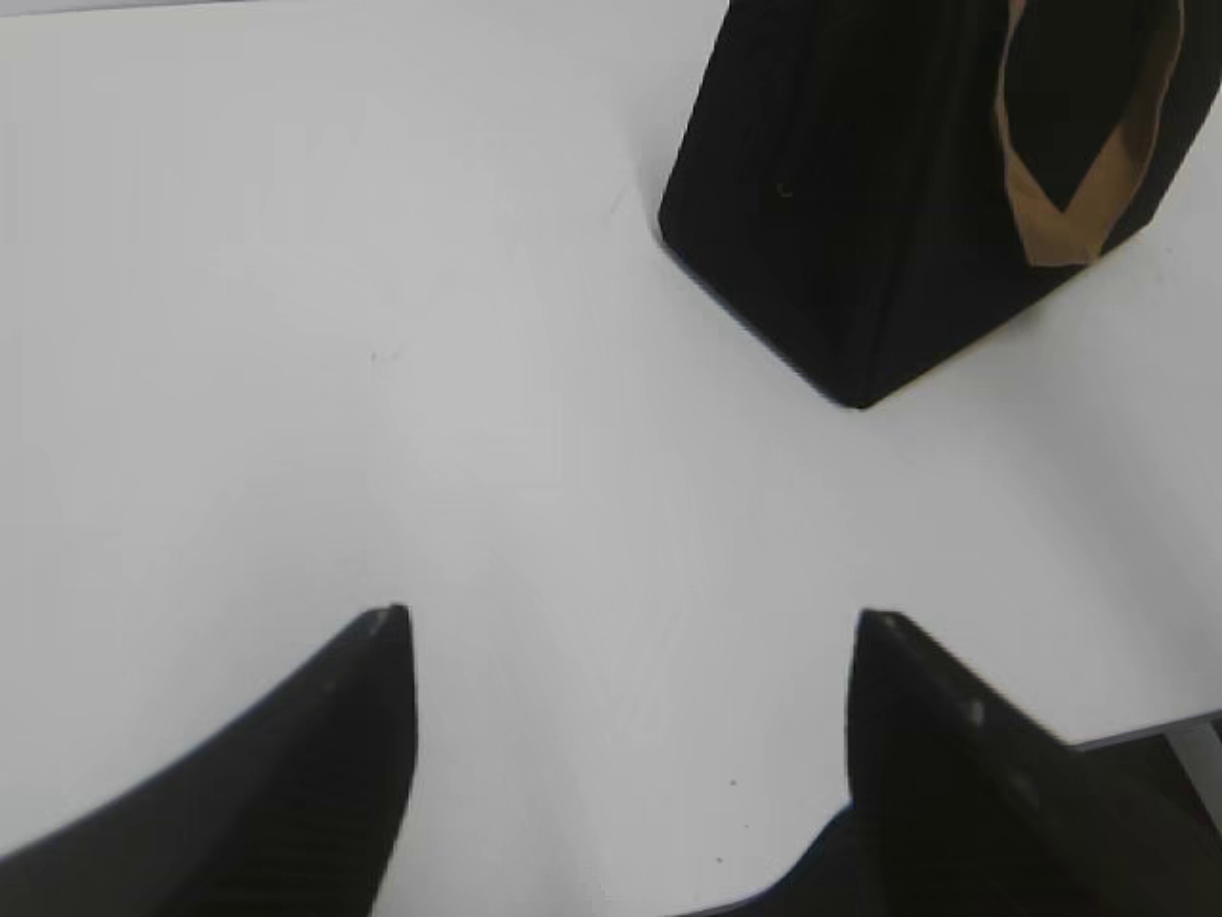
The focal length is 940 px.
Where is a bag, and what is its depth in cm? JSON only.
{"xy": [902, 170], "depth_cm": 36.5}
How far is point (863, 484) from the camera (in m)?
0.420
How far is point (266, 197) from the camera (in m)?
0.506
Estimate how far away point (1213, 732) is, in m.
0.364
